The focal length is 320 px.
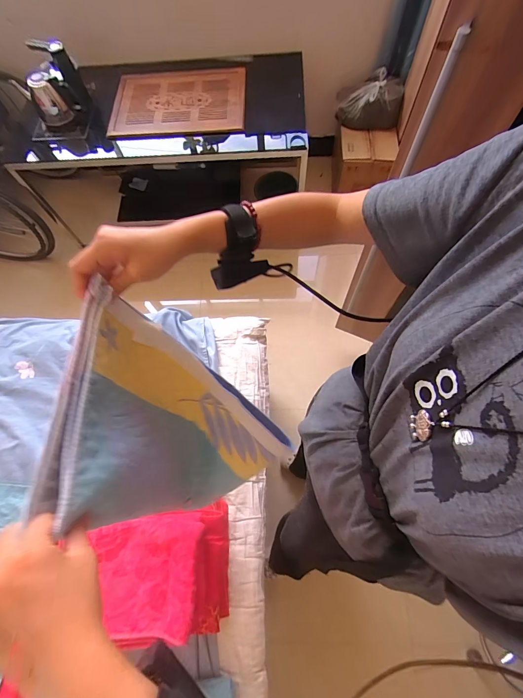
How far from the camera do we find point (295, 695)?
100.7 cm

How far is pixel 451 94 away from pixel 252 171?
1.459 metres

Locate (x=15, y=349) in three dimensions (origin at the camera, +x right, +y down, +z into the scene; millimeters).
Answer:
(-737, 2, 968)

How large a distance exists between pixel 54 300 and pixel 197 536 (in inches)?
72.42

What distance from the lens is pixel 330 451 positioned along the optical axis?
0.434 meters

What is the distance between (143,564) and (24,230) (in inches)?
68.52

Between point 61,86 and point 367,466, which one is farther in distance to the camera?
point 61,86

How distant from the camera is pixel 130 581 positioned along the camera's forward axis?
635 mm

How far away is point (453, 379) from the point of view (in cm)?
22.8

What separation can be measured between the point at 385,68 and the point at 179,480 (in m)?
1.693

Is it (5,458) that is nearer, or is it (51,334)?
(5,458)

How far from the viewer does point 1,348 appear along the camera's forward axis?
974mm

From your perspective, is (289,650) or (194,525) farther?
(289,650)

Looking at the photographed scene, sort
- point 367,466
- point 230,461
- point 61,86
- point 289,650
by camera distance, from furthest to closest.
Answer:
point 61,86, point 289,650, point 230,461, point 367,466

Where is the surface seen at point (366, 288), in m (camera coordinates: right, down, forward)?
(0.334, -0.193, 1.027)

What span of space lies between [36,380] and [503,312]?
108.5 cm

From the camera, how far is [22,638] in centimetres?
20.1

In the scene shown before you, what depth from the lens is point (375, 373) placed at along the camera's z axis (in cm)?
34.4

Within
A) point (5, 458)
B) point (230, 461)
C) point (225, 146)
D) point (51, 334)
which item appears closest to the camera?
point (230, 461)

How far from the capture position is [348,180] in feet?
4.929

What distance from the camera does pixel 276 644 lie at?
1107 mm

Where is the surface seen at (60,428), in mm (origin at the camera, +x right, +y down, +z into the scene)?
(-180, 71, 289)

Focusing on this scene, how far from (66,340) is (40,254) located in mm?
1108
